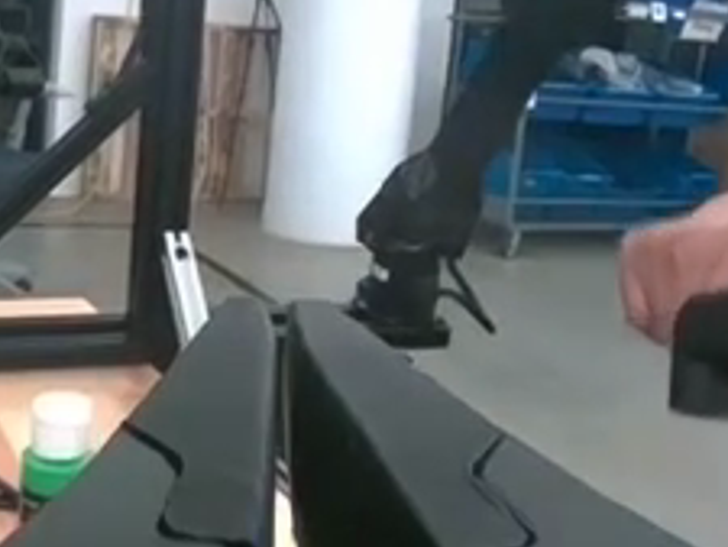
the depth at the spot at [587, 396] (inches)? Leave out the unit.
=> 130.7
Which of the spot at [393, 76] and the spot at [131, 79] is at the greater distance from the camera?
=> spot at [393, 76]
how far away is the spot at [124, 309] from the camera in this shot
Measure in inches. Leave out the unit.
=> 32.4
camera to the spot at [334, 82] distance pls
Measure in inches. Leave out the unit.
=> 160.0
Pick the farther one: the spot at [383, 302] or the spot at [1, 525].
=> spot at [383, 302]
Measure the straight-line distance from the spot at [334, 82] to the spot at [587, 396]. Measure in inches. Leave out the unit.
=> 60.5
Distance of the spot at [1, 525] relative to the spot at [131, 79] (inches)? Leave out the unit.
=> 13.6
